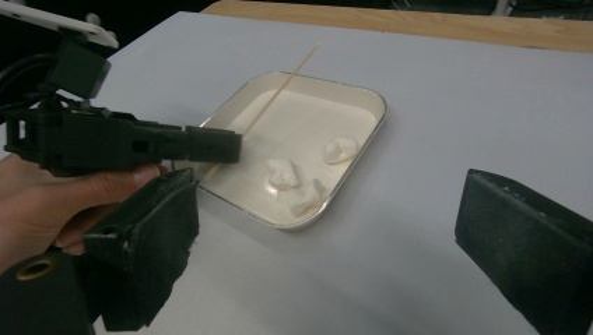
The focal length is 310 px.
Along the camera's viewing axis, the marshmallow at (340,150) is 24.0 centimeters out.
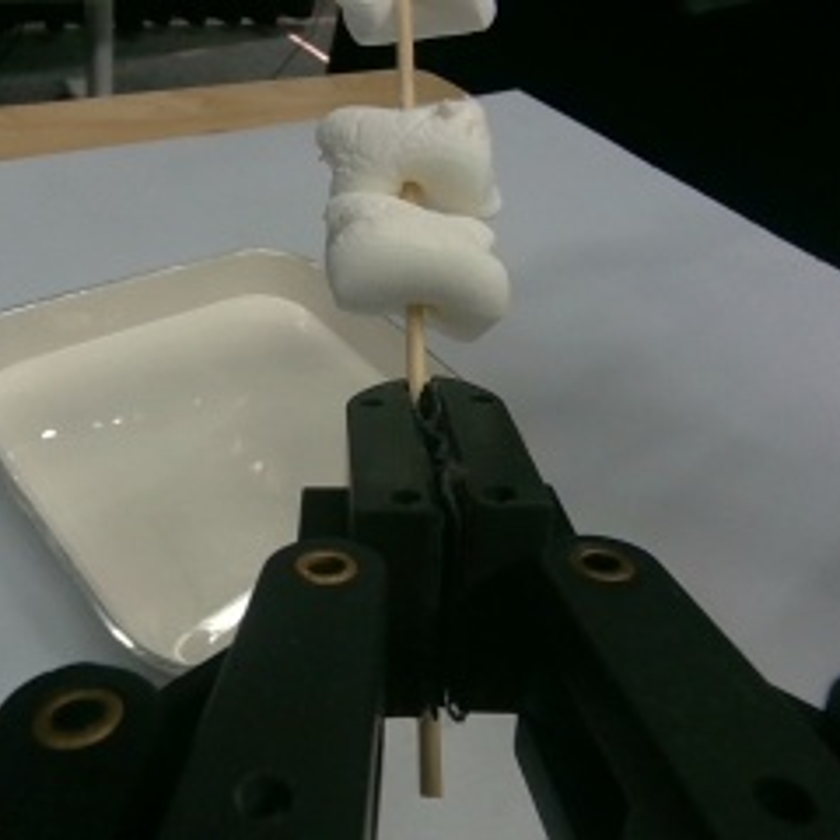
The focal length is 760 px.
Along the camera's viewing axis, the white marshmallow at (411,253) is 8.9 centimeters out.
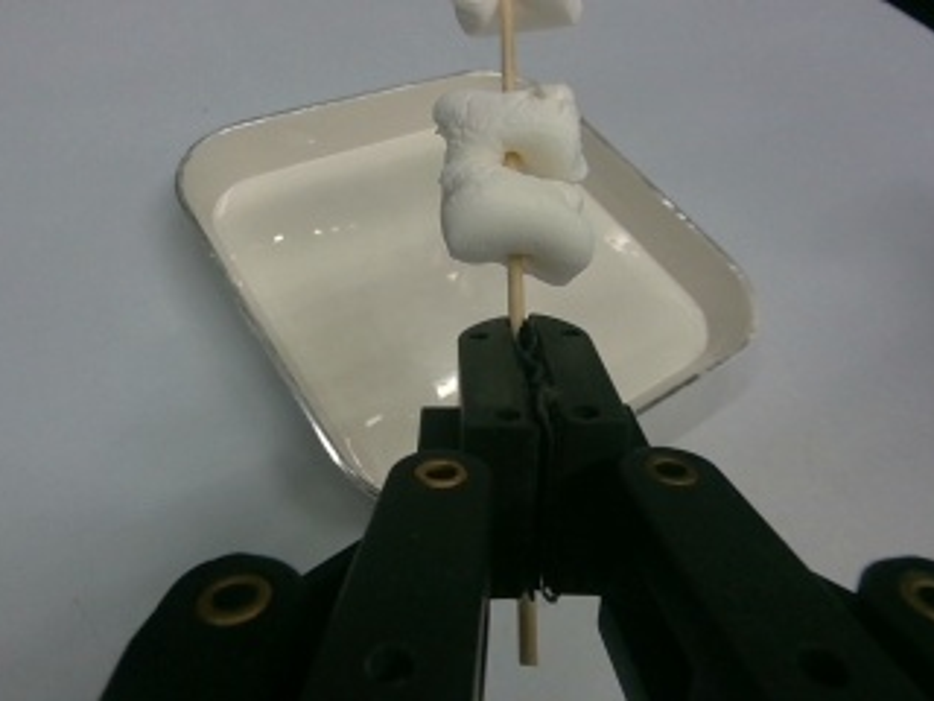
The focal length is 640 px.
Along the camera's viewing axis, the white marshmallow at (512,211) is 8.8 centimeters out.
